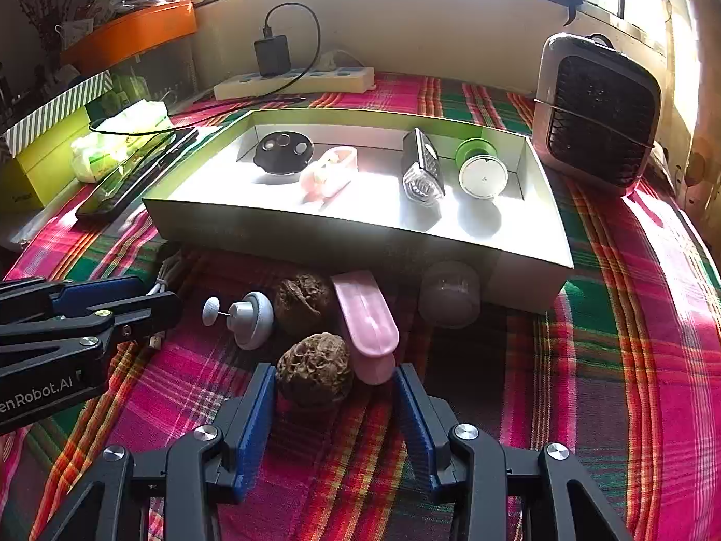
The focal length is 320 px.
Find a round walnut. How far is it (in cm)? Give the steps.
Position in the image: (314, 375)
Endpoints: (309, 336), (318, 406)
Apparent size = sqrt((318 - 309)**2 + (406 - 336)**2) = 71 px
Real size ~ 2.6 cm
Distance = focal length * real size / apparent size = 320 * 2.6 / 71 = 11.7 cm
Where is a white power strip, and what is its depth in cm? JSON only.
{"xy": [343, 80], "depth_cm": 36.7}
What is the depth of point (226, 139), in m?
0.238
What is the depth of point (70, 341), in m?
0.077
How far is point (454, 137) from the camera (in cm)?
21.8
